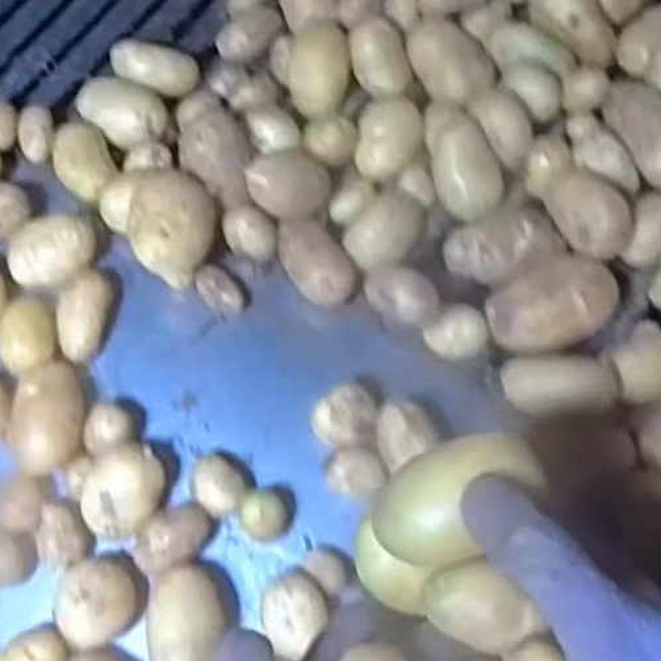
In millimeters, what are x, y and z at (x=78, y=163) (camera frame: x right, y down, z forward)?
(-159, -105, 552)

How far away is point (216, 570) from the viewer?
0.49 m

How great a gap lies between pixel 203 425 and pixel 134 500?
65mm

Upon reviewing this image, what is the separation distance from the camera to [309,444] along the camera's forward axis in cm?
52.0

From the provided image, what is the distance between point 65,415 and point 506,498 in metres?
0.27

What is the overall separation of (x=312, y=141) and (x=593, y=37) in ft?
0.64

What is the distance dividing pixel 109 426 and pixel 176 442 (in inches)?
1.70

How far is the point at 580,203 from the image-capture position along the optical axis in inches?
21.46

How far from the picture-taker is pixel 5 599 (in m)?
0.50

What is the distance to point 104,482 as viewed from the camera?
0.47m

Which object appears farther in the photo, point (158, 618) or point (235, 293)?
point (235, 293)

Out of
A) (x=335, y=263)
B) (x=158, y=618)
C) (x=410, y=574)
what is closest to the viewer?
(x=410, y=574)

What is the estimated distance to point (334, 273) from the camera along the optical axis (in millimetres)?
529

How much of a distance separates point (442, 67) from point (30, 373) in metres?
0.32

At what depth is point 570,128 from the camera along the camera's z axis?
60.5 centimetres

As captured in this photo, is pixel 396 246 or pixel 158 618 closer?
pixel 158 618

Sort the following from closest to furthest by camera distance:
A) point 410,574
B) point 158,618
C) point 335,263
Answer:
point 410,574 → point 158,618 → point 335,263

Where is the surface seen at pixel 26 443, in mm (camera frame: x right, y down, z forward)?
(-166, 62, 482)

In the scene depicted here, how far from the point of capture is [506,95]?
0.59 m

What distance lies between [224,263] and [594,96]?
0.25 metres

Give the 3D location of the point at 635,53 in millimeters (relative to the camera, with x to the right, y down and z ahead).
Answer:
(193, -179, 611)

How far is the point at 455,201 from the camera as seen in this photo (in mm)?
561
